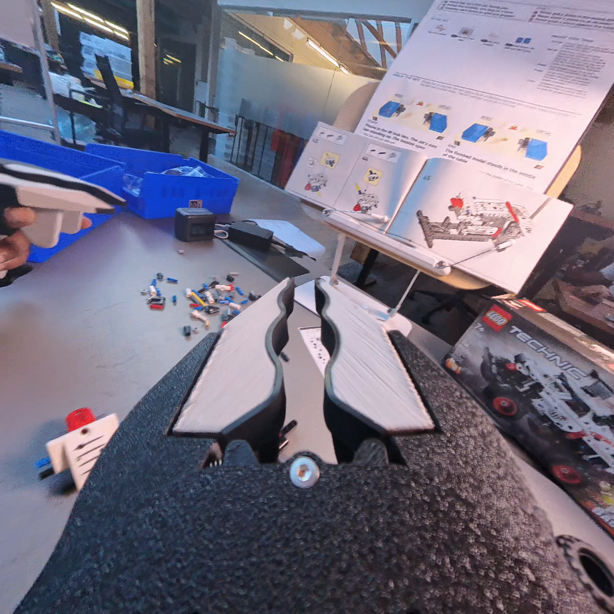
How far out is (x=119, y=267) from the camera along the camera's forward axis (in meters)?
0.417

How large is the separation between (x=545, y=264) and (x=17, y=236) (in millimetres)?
2066

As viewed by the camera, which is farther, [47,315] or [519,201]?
[519,201]

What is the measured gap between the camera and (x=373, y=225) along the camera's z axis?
0.400 m

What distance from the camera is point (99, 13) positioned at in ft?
14.473

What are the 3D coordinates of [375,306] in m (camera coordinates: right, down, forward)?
(0.146, 0.000, 0.547)

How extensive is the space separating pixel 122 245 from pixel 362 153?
0.450m

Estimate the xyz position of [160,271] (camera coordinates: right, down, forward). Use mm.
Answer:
(-249, -61, 439)

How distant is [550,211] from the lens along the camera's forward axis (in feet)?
1.078

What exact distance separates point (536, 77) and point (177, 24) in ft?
23.667

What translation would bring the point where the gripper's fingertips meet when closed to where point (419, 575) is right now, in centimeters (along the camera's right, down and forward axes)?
(1.7, 5.6, -11.3)

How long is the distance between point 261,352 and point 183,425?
30 millimetres

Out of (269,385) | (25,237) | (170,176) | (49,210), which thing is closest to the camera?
(269,385)

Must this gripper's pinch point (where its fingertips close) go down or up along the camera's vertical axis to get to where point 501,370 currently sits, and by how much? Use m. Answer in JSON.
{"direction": "down", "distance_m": 0.105}

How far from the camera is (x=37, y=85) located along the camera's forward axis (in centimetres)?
295.9

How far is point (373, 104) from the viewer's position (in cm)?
41.2

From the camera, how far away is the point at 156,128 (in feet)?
10.613

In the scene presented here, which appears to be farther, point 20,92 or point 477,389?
point 20,92

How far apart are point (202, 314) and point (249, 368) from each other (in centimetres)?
33.2

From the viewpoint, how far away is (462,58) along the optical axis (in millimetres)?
382

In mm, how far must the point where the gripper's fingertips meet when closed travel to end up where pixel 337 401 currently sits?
92

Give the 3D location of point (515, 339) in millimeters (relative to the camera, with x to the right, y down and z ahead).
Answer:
(285, 45, 352)

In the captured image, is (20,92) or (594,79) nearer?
(594,79)

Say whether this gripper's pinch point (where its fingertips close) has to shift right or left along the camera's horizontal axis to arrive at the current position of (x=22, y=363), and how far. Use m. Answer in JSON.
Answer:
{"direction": "left", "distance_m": 0.276}

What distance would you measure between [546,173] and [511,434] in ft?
1.149

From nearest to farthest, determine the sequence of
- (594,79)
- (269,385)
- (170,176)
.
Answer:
1. (269,385)
2. (594,79)
3. (170,176)

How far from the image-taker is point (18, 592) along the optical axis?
0.480 feet
